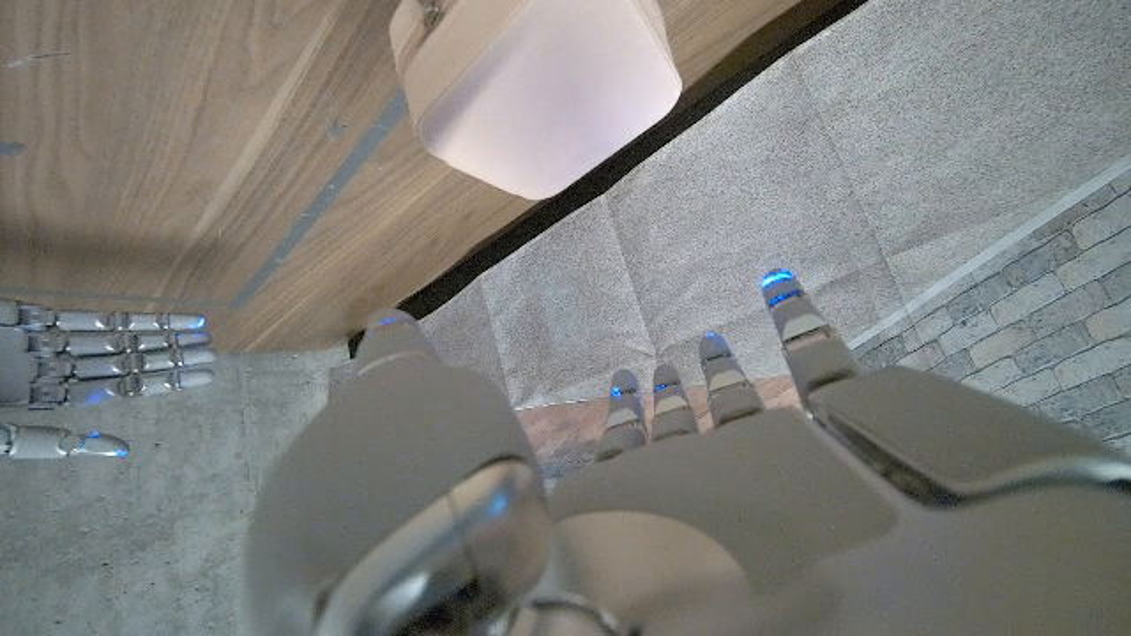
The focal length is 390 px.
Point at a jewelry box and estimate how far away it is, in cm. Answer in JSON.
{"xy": [539, 85], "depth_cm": 15.0}
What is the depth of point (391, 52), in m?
0.315
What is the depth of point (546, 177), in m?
0.205
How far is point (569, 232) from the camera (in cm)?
50.7
